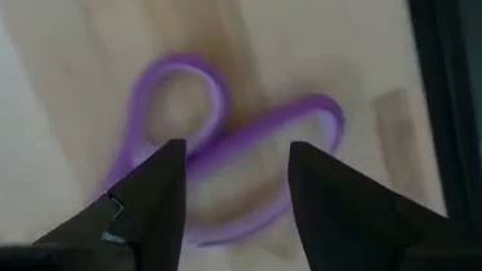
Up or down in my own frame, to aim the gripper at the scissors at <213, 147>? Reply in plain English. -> In the gripper frame, the vertical direction toward the scissors at <213, 147> is down.
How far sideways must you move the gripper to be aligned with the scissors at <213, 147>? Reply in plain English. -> To be in line with the scissors at <213, 147>, the fingertips should slide 5 mm left.
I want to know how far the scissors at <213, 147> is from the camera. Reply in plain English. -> Looking through the camera, the scissors at <213, 147> are about 171 mm away.
